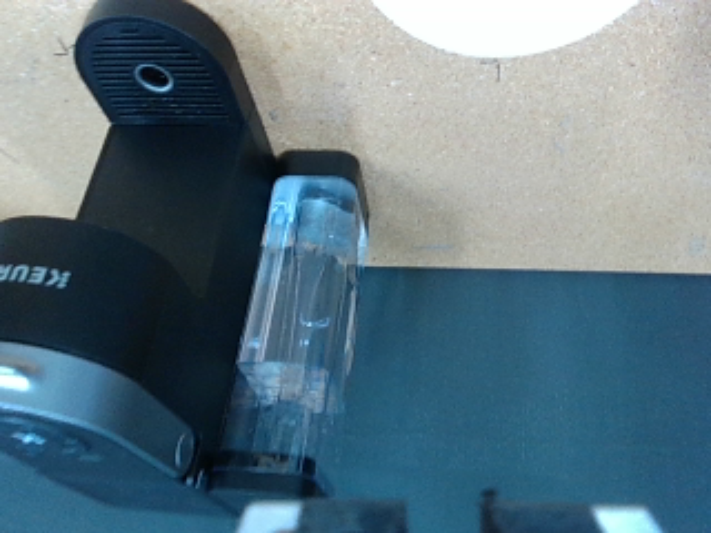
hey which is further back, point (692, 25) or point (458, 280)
point (458, 280)
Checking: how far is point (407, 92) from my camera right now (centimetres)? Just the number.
54.4
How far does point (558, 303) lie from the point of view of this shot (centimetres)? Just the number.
74.0
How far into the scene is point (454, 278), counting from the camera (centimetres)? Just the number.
77.1
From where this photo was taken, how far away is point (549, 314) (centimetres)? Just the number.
73.5
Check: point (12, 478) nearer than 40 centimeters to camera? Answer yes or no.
no
